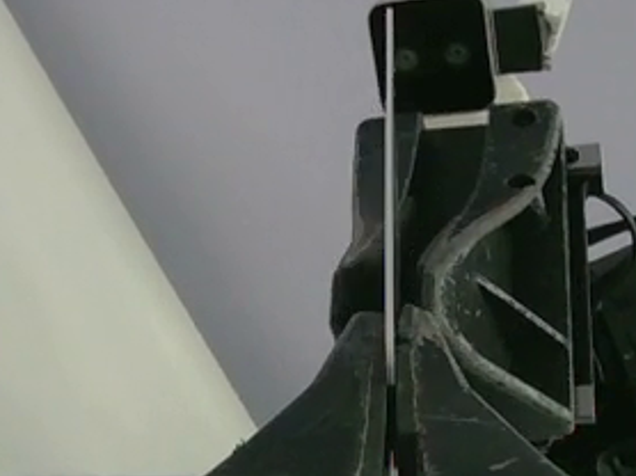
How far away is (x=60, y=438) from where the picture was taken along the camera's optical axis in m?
0.57

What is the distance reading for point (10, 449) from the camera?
52.9cm

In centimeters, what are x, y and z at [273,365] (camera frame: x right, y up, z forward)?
(-4.2, -12.2, 87.3)

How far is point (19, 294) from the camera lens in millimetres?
622

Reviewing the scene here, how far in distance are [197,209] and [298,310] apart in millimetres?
139

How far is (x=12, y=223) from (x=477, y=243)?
522mm

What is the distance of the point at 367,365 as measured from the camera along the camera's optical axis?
0.375ft

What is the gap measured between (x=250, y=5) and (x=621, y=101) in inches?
14.07

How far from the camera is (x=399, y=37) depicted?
308 millimetres

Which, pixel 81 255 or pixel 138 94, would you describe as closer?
pixel 81 255

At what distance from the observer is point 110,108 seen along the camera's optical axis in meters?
0.90

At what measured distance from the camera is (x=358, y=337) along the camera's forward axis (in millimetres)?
128

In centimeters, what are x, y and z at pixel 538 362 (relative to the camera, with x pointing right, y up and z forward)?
(5.8, -3.2, 23.0)

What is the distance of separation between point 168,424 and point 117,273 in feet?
0.46

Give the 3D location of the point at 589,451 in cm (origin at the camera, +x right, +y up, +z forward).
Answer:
(10.6, -8.4, 34.3)

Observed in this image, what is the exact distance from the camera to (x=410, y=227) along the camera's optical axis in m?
0.24

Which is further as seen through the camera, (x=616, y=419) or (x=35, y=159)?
(x=35, y=159)

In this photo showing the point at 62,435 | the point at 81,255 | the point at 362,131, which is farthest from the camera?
the point at 81,255

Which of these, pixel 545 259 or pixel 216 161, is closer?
pixel 545 259

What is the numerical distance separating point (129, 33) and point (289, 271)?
0.28 metres

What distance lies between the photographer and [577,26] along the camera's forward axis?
77.4cm

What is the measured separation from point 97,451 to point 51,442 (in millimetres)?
41

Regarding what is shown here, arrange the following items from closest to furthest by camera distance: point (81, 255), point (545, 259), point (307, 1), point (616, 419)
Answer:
point (545, 259), point (616, 419), point (81, 255), point (307, 1)
